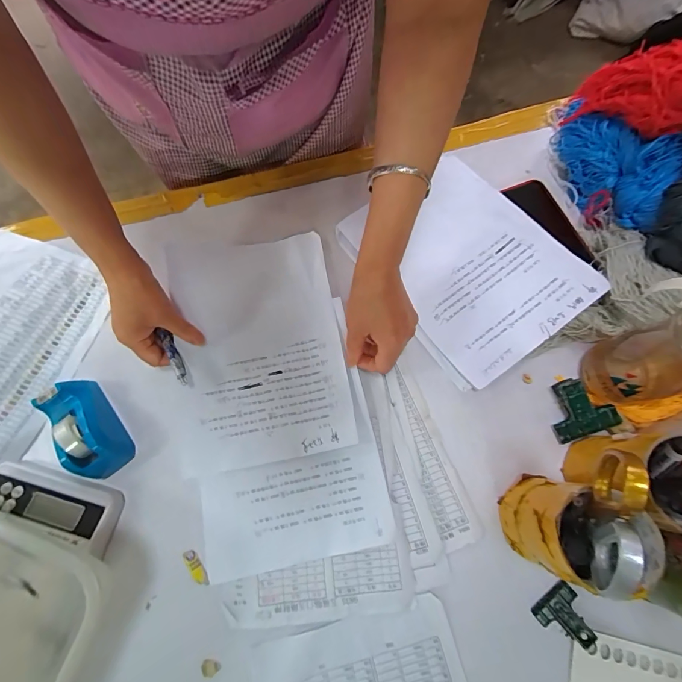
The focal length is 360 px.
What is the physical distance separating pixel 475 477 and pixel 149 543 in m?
0.384

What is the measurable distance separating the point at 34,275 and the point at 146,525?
14.60 inches

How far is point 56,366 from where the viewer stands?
473 millimetres

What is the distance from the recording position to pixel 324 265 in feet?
1.618

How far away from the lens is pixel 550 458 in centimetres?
41.9

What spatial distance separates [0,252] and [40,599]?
1.429ft

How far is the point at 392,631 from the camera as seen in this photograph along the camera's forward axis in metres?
0.375

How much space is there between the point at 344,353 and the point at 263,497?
193 millimetres

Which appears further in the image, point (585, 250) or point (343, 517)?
point (585, 250)

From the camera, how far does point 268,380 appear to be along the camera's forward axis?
17.96 inches

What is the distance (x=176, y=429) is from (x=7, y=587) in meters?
0.214

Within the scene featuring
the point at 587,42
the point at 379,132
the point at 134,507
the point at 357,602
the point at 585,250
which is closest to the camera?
the point at 379,132

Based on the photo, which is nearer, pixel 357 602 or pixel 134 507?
pixel 357 602

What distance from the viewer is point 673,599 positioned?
0.327 meters

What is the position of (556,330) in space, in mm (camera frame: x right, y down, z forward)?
(271, -13, 453)

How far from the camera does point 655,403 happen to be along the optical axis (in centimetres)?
41.5

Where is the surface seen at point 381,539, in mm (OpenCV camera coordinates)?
(44, 217, 394)

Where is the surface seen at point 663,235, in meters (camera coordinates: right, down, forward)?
(0.368, -0.120, 0.411)

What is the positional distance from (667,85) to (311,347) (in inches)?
19.73

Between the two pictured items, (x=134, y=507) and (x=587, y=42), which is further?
(x=587, y=42)

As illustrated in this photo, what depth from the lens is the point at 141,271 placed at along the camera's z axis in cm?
39.3

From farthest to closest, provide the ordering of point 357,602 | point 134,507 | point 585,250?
point 585,250
point 134,507
point 357,602

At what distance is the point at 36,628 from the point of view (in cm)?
35.6
